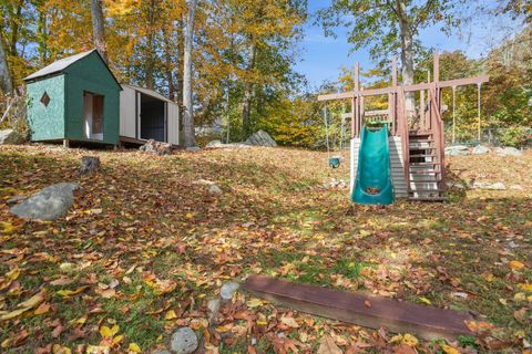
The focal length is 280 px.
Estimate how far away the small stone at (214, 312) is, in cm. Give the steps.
Edges: (216, 298), (210, 323)
Real size ≈ 22.6 cm
Apparent size = √((216 - 210)² + (323 - 298)²) = 26 px
Distance from the camera = focal length · real size / apparent size = 280 · 22.6 / 26 = 243.4 cm
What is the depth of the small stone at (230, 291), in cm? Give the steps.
Edges: (220, 288), (238, 288)
Real size ≈ 17.3 cm
Apparent size = 238 - 220 = 18 px
Distance from the camera = focal length · real size / apparent size = 280 · 17.3 / 18 = 269.1 cm
